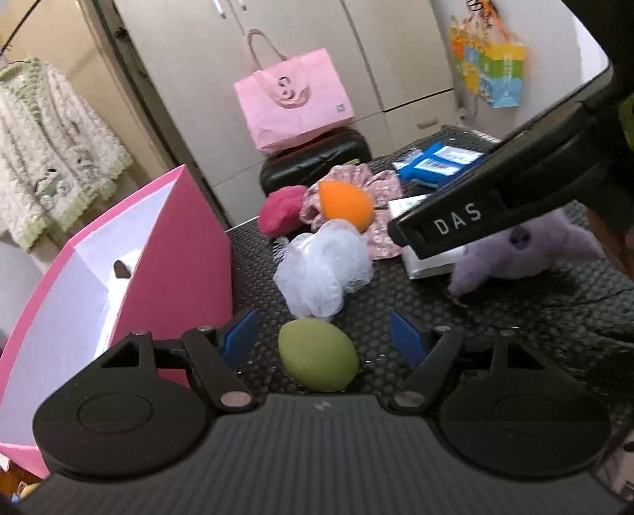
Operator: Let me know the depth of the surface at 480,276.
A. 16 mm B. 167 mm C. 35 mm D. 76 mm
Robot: B. 167 mm
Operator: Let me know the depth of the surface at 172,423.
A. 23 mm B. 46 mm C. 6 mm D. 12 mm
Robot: B. 46 mm
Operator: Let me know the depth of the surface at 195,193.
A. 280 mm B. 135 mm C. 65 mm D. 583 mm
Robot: A. 280 mm
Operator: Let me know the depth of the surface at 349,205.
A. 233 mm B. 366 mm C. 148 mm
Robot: A. 233 mm
